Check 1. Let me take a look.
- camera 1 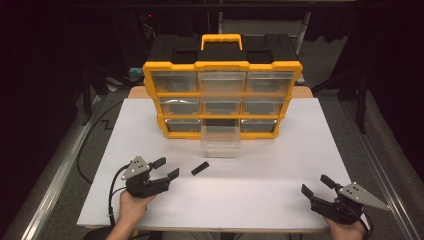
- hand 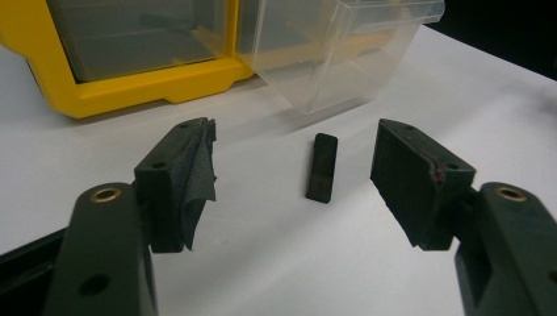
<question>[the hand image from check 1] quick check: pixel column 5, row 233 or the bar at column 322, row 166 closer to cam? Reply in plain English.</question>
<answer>Of the bar at column 322, row 166 and pixel column 5, row 233, the one nearer the lens is pixel column 5, row 233.</answer>
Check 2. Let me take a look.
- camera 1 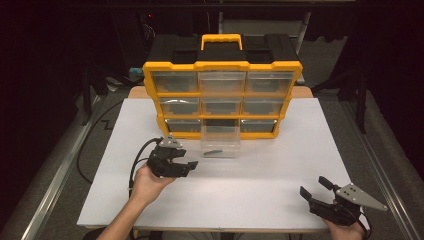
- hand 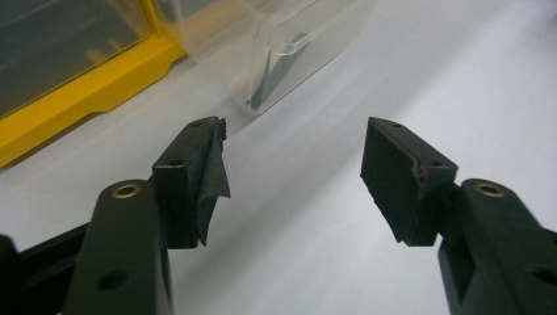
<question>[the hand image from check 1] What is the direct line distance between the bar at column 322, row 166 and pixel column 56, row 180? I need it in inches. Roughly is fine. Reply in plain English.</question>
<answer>Straight-line distance, the bar at column 322, row 166 to pixel column 56, row 180: 6 inches.</answer>
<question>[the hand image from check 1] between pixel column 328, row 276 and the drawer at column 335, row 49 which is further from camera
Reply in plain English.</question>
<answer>Given pixel column 328, row 276 and the drawer at column 335, row 49, the farther one from the lens is the drawer at column 335, row 49.</answer>
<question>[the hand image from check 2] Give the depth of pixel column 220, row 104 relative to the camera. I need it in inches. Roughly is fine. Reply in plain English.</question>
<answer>The camera's distance to pixel column 220, row 104 comes out to 8 inches.</answer>
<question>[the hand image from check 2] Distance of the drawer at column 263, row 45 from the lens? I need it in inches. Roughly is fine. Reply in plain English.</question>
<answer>The drawer at column 263, row 45 has a depth from the camera of 5 inches.</answer>
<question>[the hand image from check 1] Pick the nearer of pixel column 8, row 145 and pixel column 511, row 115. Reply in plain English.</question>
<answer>Of the two, pixel column 8, row 145 and pixel column 511, row 115, the one nearest the camera is pixel column 8, row 145.</answer>
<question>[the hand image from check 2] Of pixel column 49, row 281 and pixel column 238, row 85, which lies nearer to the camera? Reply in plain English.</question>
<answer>From the camera's viewpoint, the closer of pixel column 49, row 281 and pixel column 238, row 85 is pixel column 49, row 281.</answer>
